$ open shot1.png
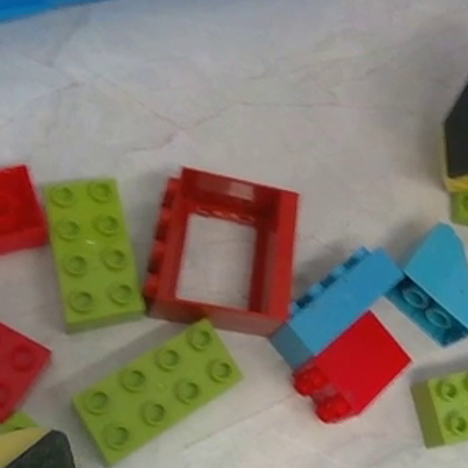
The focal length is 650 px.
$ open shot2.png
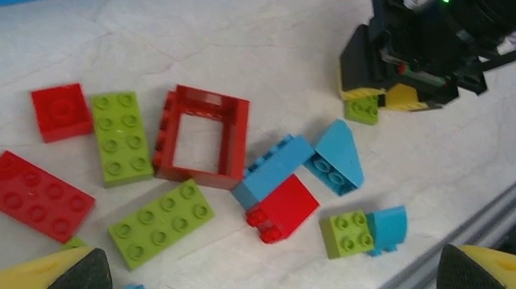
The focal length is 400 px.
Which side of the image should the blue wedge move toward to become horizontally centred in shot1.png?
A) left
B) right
A)
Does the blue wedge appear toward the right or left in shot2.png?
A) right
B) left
A)
